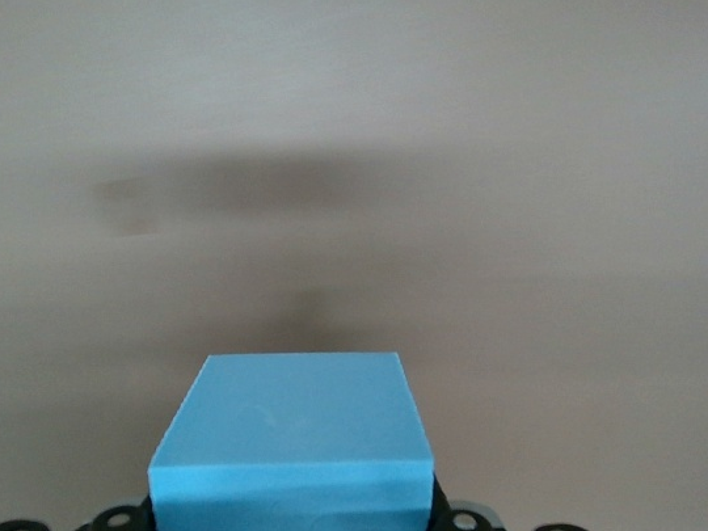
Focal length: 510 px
1. I want to know how far pixel <447, 150> is from the camera.
Options: 25.9 cm | 17.4 cm
25.9 cm
2. At what distance from the camera does the blue block seen at <290, 459> appear?
Options: 17.3 cm | 25.6 cm | 11.7 cm
11.7 cm
3. I'd like the distance from the camera to pixel <131, 235>.
Options: 47.5 cm | 25.3 cm
25.3 cm
4. For this image, determine the depth of pixel <429, 253>.
Options: 27.3 cm | 7.1 cm | 13.9 cm | 53.7 cm
27.3 cm
